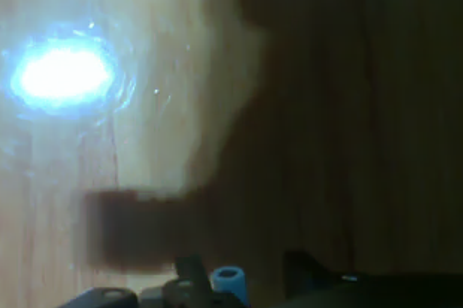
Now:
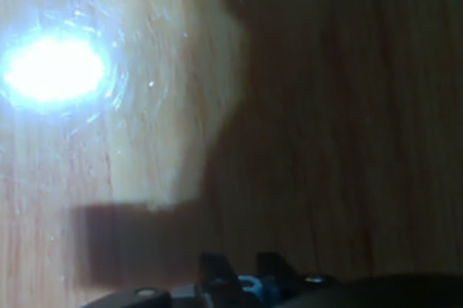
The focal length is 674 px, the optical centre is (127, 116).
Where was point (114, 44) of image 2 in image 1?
[123, 53]
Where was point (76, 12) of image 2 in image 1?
[90, 25]
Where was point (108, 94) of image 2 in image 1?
[116, 100]
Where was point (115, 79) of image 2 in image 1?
[124, 86]
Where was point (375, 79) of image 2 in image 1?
[360, 91]
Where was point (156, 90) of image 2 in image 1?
[160, 97]
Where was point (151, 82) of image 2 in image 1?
[156, 90]
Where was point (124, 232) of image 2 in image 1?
[129, 225]
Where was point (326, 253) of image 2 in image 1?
[313, 249]
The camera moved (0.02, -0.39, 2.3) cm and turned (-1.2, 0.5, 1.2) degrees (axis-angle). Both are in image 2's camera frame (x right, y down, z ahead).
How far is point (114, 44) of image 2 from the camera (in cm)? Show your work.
Same point in image 1: (123, 53)
Lens distortion: small
Corrected for the turn = (123, 53) rotated by (1.2, -0.5, -1.2) degrees = (116, 39)
Parallax in y = 39 - 44 = -5 px, too small to triangulate
Depth by eye ≈ 22.0 cm
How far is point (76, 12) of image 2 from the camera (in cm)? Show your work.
Same point in image 1: (90, 25)
Lens distortion: small
Corrected for the turn = (90, 25) rotated by (1.2, -0.5, -1.2) degrees = (82, 11)
Parallax in x = 82 - 76 = 6 px, too small to triangulate
Depth by eye ≈ 21.9 cm
